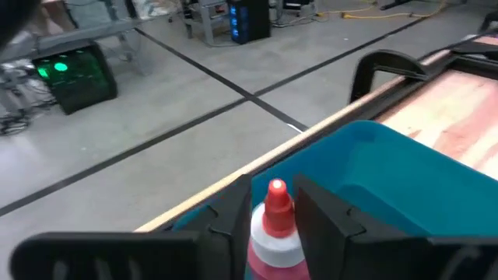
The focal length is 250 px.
1. Need depth of the red food coloring bottle at (274,225) from the camera. Answer in mm.
98 mm
2. What vertical offset, in the gripper frame, lies between the red food coloring bottle at (274,225) and the gripper's approach axis, in mm?
down by 9 mm
